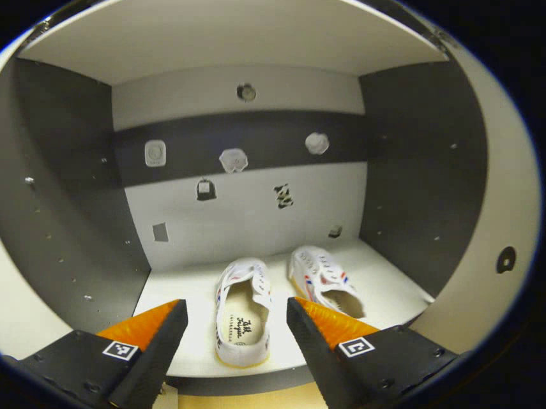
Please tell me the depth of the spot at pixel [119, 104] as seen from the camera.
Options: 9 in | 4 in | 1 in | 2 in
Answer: 9 in
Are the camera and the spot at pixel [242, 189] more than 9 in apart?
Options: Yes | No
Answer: Yes
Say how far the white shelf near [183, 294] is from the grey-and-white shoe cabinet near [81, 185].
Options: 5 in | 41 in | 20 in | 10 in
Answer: 10 in
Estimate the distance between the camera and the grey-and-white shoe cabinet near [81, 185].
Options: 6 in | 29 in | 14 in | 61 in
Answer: 6 in
